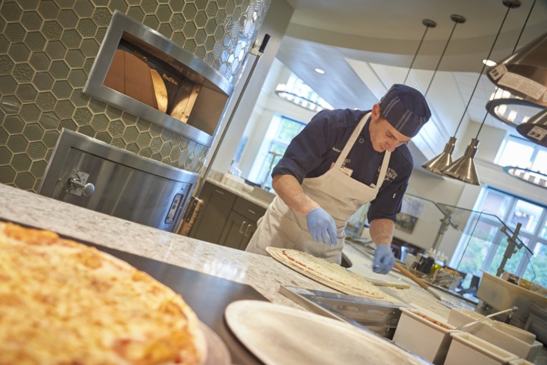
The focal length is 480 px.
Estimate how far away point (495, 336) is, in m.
1.584
